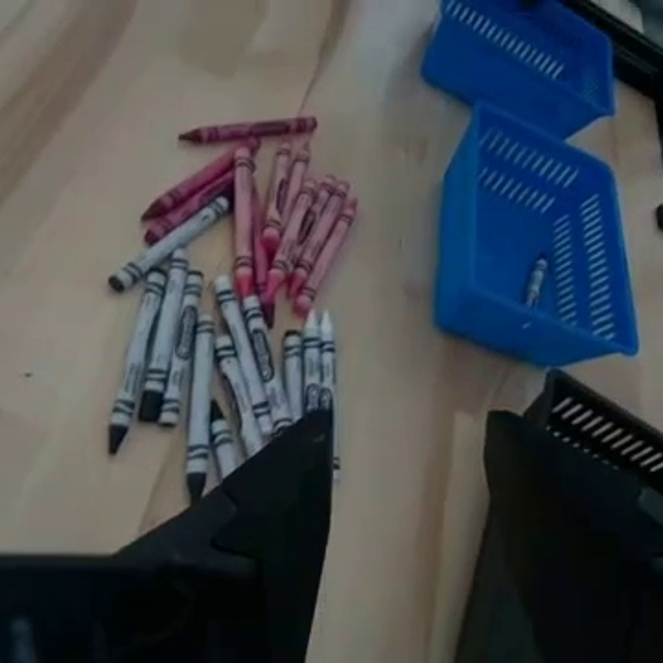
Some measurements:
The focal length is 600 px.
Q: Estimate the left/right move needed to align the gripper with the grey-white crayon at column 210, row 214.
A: left by 0.089 m
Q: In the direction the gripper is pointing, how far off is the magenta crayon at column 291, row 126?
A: 0.298 m
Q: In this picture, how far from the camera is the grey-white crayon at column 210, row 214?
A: 0.315 m
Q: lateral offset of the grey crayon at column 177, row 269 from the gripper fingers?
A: left by 0.100 m
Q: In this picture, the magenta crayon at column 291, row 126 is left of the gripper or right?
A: left
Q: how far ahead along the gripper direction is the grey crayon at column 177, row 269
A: 0.189 m
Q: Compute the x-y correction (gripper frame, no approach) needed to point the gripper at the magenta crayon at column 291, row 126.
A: left by 0.053 m, then up by 0.052 m
